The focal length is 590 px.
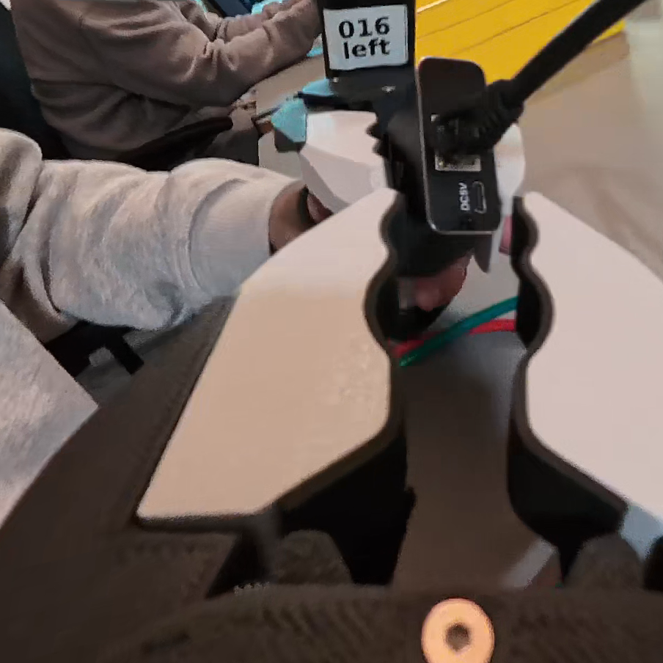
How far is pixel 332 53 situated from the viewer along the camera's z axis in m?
0.271

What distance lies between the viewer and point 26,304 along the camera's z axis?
1.357 feet

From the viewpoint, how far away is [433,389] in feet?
0.906

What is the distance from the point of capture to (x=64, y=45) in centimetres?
107.6

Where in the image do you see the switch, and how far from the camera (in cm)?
[455, 152], 14.8 cm

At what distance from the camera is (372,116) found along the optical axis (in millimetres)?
219

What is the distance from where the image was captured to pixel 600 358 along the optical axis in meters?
0.080

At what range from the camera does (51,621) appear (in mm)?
67

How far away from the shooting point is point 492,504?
0.714 ft

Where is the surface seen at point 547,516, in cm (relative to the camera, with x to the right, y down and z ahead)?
(2.8, 2.3, 7.5)

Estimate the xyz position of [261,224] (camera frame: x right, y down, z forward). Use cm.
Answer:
(-3.3, -6.2, 33.5)
